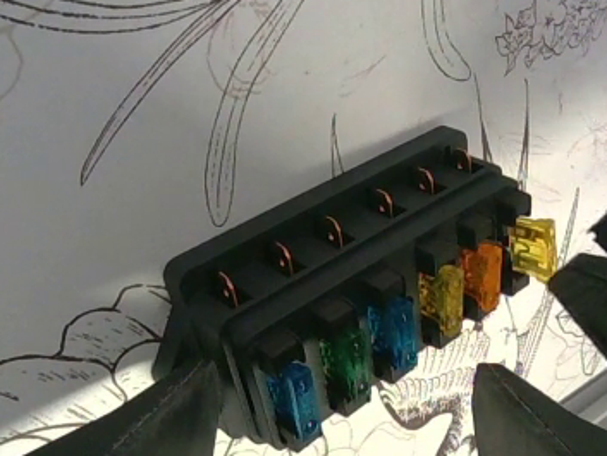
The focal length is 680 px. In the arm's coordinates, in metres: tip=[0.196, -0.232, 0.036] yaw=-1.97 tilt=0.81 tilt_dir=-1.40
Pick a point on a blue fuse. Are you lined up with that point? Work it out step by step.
Blue fuse: at (291, 389)
Going straight down, the gripper lands at: (323, 374)
Offset right in the image ≈ -0.011 m
Offset up in the image ≈ 0.004 m
Image right, in the arm's axes = (cos(yaw), sin(yaw)) = (cos(-1.97), sin(-1.97)) = (-0.389, -0.921)
Image up, in the arm's axes = (-sin(yaw), cos(yaw)) = (0.921, -0.389)
Move = offset right * image right + offset up * image up = -0.011 * (-0.389, -0.921) + 0.004 * (0.921, -0.389) = (0.008, 0.009) m
New position = tip + move = (0.196, -0.232) + (0.008, 0.009) = (0.204, -0.223) m
Distance to move = sqrt(0.008^2 + 0.009^2) = 0.012 m
Lined up (within 0.02 m)? 0.012 < 0.02, so yes
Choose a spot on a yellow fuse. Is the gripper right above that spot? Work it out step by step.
Yellow fuse: at (532, 240)
Going straight down, the gripper lands at: (323, 374)
Offset right in the image ≈ 0.066 m
Offset up in the image ≈ 0.017 m
Image right, in the arm's axes = (cos(yaw), sin(yaw)) = (cos(-1.97), sin(-1.97)) = (-0.389, -0.921)
Image up, in the arm's axes = (-sin(yaw), cos(yaw)) = (0.921, -0.389)
Move = offset right * image right + offset up * image up = 0.066 * (-0.389, -0.921) + 0.017 * (0.921, -0.389) = (-0.010, -0.067) m
New position = tip + move = (0.196, -0.232) + (-0.010, -0.067) = (0.186, -0.299) m
Distance to move = sqrt((-0.010)^2 + (-0.067)^2) = 0.068 m
Lined up (within 0.02 m)? 0.068 >= 0.02, so no
